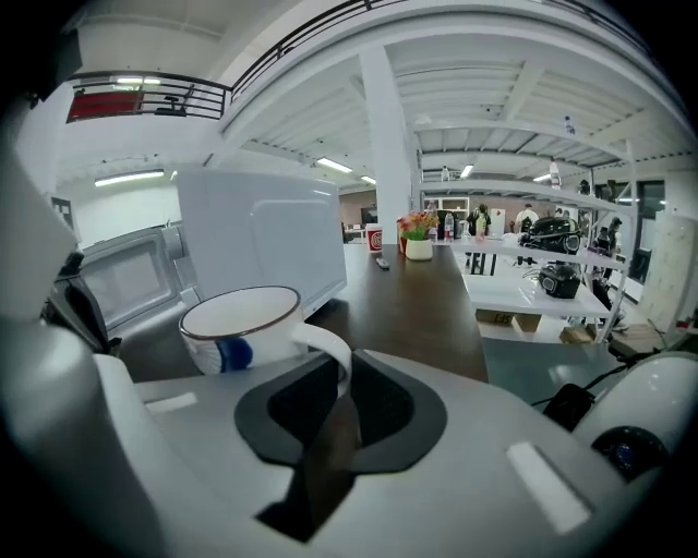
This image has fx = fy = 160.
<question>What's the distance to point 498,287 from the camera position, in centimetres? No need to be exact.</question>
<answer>Somewhere near 112 centimetres.</answer>
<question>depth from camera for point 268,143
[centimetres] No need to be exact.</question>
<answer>Somewhere near 226 centimetres.</answer>
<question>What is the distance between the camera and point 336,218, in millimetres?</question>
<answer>Depth: 326 millimetres.</answer>
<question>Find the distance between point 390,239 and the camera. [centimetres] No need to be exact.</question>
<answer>Estimated at 108 centimetres.</answer>
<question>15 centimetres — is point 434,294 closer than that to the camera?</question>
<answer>No</answer>
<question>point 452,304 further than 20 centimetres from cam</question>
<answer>Yes</answer>
